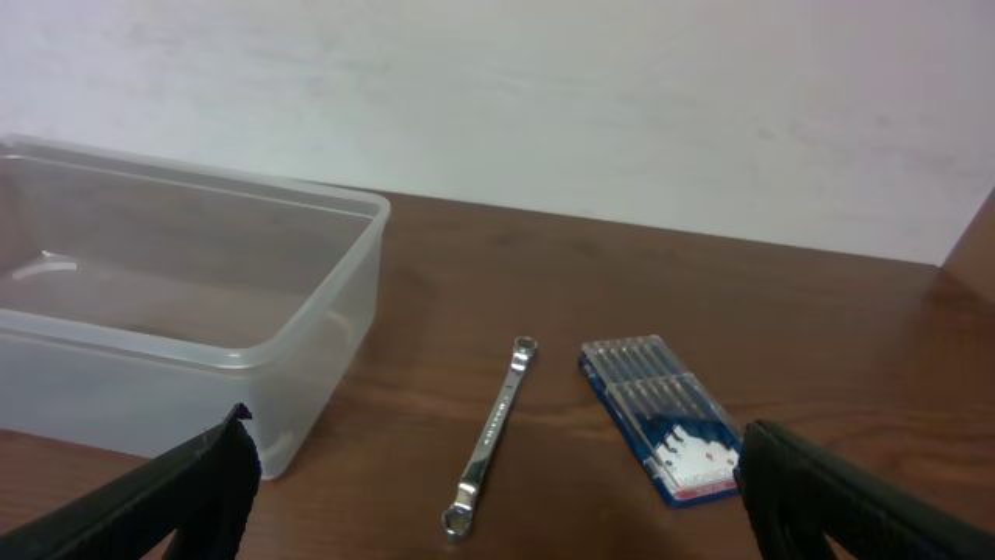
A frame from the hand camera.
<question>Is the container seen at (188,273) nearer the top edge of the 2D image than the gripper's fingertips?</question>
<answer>Yes</answer>
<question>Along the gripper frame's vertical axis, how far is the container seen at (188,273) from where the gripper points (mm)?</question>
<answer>Down 96mm</answer>
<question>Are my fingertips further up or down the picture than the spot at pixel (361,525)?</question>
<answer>Up</answer>
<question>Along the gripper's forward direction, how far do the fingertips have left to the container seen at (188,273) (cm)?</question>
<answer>30.1cm</answer>
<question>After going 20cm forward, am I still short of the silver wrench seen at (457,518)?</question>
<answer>No</answer>
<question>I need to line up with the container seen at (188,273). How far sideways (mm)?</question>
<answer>Left 251mm</answer>
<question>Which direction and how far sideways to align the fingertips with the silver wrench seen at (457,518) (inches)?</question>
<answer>Left 0.8in</answer>
